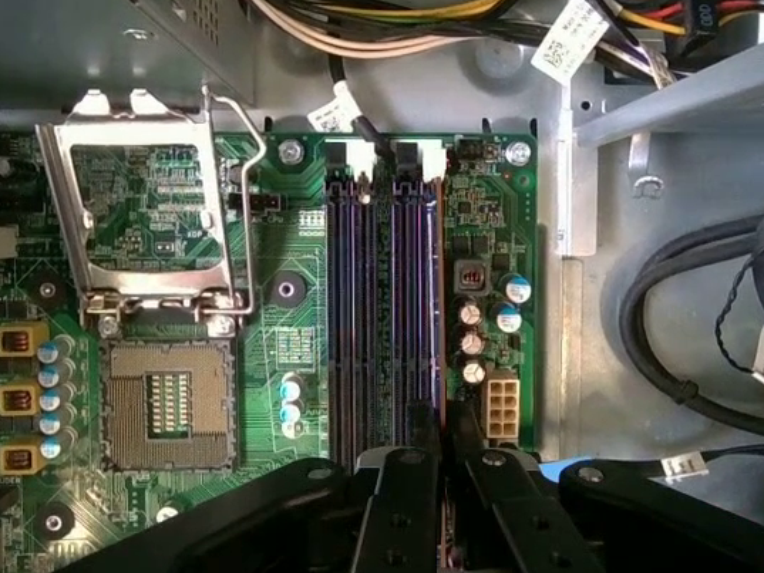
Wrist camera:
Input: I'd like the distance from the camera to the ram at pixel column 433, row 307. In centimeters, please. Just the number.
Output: 17.1
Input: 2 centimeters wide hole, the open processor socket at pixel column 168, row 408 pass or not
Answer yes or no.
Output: No
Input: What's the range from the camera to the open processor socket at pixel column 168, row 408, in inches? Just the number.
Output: 7.0
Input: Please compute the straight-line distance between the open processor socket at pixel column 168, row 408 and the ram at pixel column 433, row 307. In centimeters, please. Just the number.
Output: 9.0
